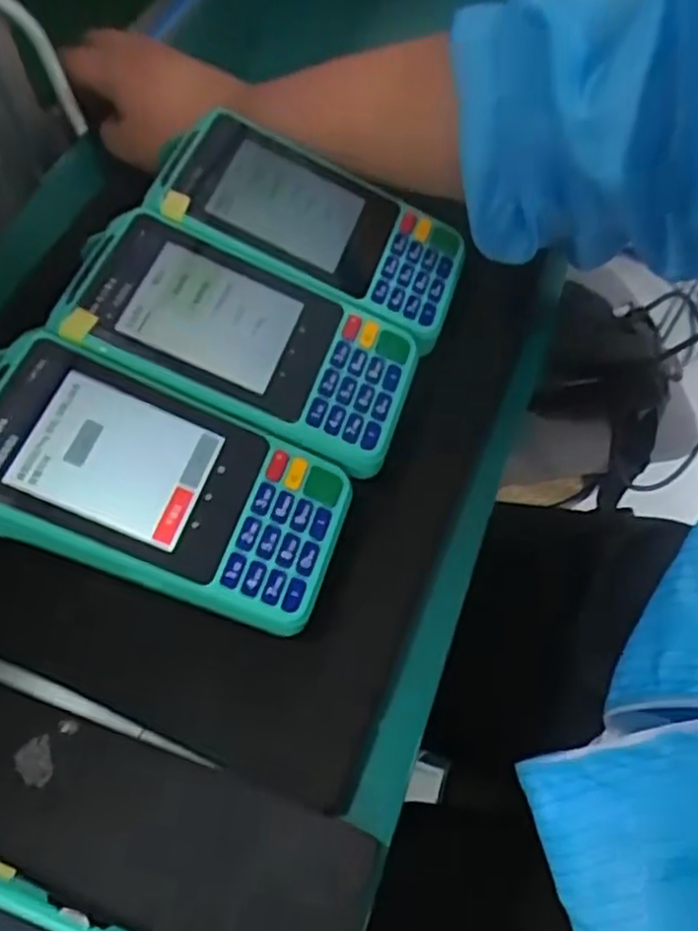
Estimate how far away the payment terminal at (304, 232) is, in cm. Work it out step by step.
Endpoints: (169, 152), (452, 299)
Actual size ≈ 16.0 cm
Size in the image = √((452 - 169)² + (299 - 152)²) = 319 px
Focal length ≈ 710 px
Depth = focal length · actual size / size in the image = 710 · 16.0 / 319 = 35.6 cm
